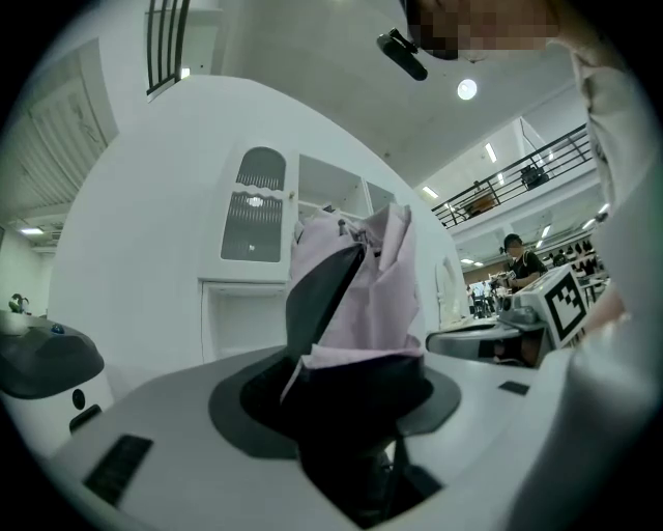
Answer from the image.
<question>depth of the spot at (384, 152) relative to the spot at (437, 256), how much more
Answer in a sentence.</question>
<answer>Taking the spot at (437, 256) as the reference, the spot at (384, 152) is farther away by 2.30 m.</answer>
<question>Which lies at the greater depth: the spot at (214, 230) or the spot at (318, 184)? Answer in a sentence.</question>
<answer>Of the spot at (214, 230) and the spot at (318, 184), the one sitting further away is the spot at (318, 184).</answer>
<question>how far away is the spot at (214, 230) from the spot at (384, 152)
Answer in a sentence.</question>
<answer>distance from the spot at (384, 152) to the spot at (214, 230) is roughly 5.12 m</answer>
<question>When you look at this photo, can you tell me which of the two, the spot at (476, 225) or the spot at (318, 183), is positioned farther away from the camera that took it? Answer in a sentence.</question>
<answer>Checking the spot at (476, 225) against the spot at (318, 183), the farther from the camera turns out to be the spot at (476, 225).</answer>
